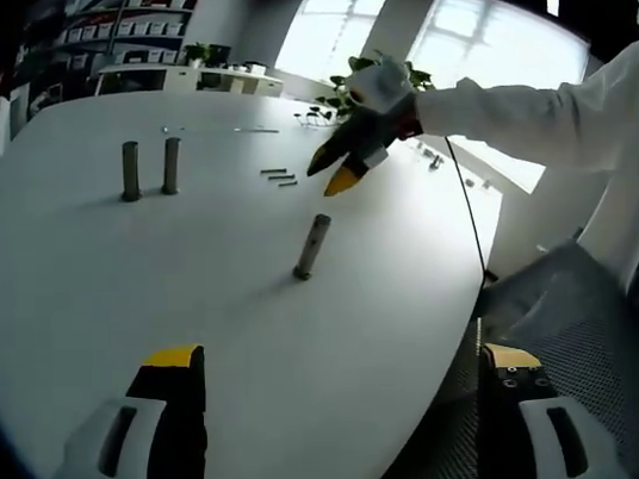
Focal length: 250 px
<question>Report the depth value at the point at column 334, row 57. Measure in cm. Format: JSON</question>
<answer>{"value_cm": 283.8}</answer>
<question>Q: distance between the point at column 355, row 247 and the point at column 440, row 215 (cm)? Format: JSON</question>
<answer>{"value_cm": 31.9}</answer>
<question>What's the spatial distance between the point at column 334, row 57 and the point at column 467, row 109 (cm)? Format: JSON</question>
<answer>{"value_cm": 350.2}</answer>
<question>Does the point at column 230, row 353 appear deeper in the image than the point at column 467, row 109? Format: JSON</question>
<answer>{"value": false}</answer>
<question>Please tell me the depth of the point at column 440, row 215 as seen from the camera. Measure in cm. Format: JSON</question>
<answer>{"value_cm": 51.5}</answer>
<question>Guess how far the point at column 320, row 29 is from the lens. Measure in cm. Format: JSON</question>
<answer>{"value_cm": 283.0}</answer>
